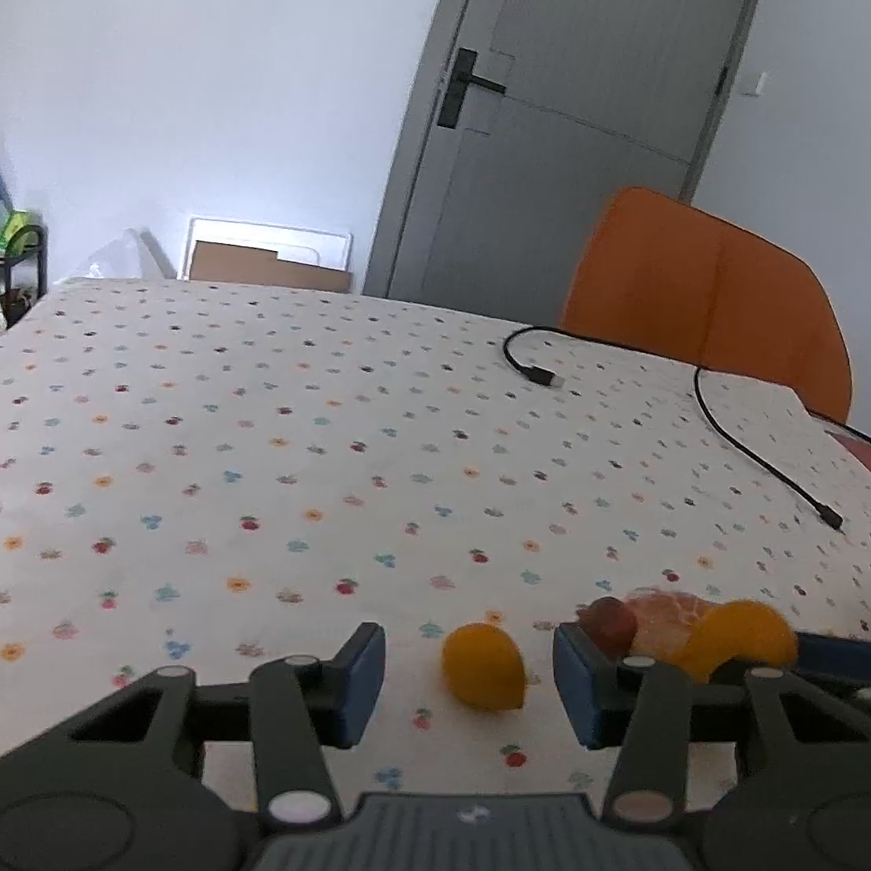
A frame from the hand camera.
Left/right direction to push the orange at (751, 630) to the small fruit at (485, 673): left.
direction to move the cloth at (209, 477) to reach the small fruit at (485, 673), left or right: right
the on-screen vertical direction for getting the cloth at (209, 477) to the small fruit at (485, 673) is down
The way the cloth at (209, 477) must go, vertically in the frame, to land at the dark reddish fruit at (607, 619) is down.
